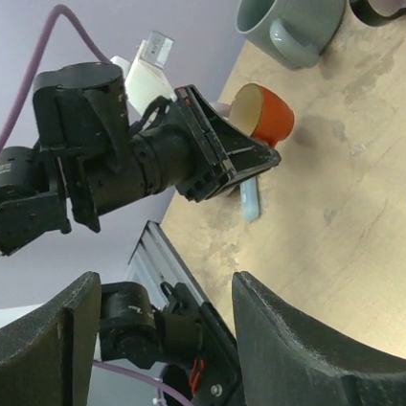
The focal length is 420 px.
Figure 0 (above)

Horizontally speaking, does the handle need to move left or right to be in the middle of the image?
left
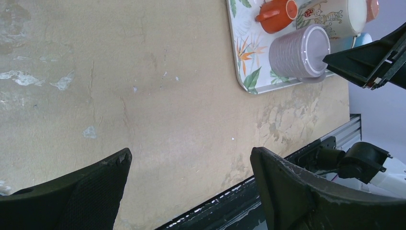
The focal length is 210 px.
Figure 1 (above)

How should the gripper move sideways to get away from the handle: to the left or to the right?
left
